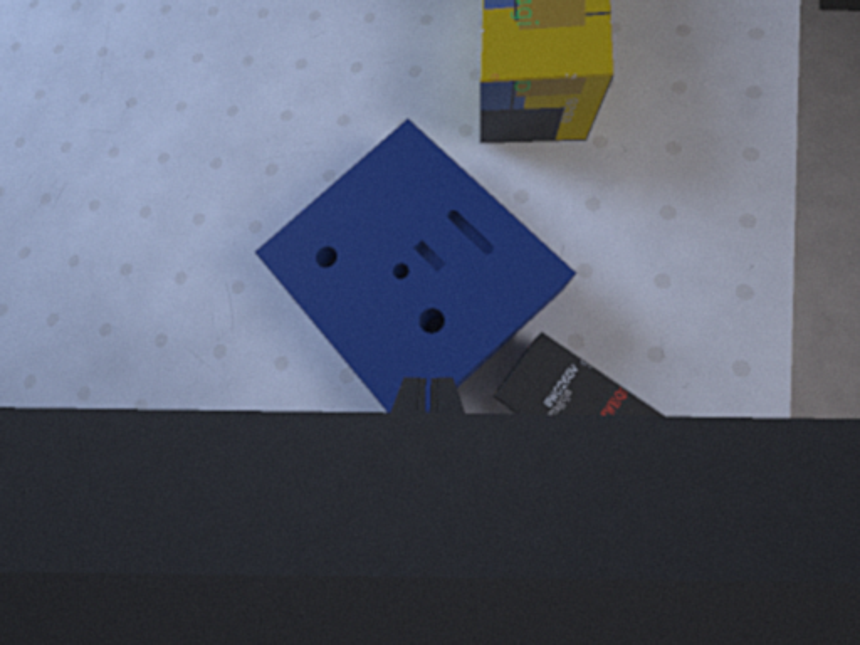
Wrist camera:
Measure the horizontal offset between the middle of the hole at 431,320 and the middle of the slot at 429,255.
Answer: Roughly 33 millimetres
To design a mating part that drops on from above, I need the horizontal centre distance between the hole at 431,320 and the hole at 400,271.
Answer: Roughly 30 millimetres
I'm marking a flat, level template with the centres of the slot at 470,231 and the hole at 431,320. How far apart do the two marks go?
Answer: Roughly 49 millimetres
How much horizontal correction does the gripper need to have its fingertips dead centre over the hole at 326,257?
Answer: Roughly 96 millimetres
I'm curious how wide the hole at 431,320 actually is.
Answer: Roughly 13 millimetres
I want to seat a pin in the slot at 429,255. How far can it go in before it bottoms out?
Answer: Roughly 4 millimetres
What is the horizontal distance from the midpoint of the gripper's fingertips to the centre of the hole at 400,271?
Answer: Roughly 68 millimetres
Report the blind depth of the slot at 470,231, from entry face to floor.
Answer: Roughly 5 millimetres
